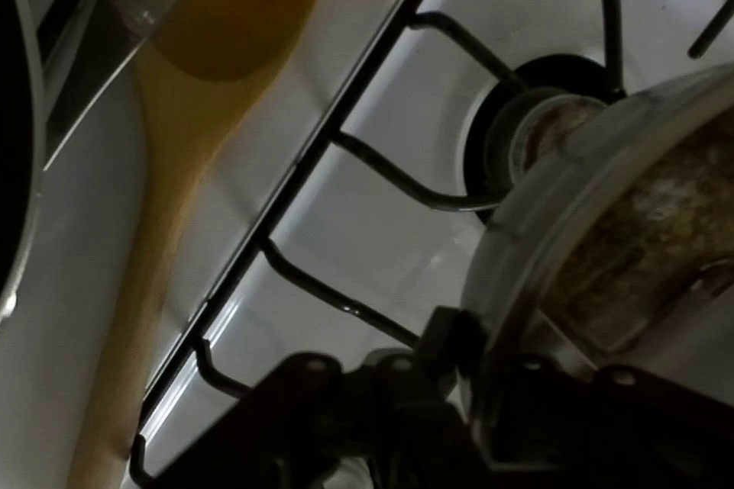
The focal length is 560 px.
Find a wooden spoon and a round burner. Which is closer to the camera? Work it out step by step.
Wooden spoon: at (211, 59), depth ≈ 20.6 cm
Round burner: at (567, 94), depth ≈ 28.1 cm
Depths: 20.6 < 28.1
Answer: wooden spoon
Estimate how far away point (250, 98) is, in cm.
21.4
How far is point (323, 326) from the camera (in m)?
0.297
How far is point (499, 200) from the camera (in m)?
0.242
